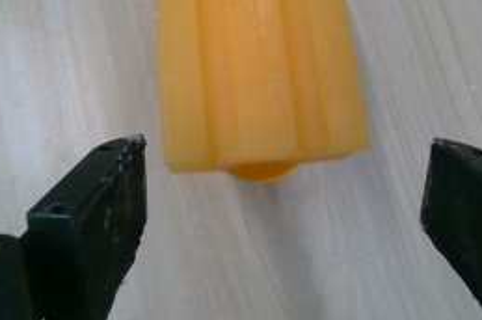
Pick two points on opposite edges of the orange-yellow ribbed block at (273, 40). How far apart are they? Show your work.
Actual size: about 6.8 cm
Edges: (159, 46), (350, 36)
Size in pixels = sqrt((350 - 159)^2 + (46 - 36)^2) = 191 px
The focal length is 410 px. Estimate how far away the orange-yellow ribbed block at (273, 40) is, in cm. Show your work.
Depth = focal length * actual size / size in pixels = 410 * 6.8 / 191 = 14.6 cm
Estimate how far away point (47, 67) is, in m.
0.221
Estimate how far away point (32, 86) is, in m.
0.218
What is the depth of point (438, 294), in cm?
21.9
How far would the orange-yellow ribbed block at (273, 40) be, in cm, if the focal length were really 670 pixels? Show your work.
Depth = focal length * actual size / size in pixels = 670 * 6.8 / 191 = 23.9 cm
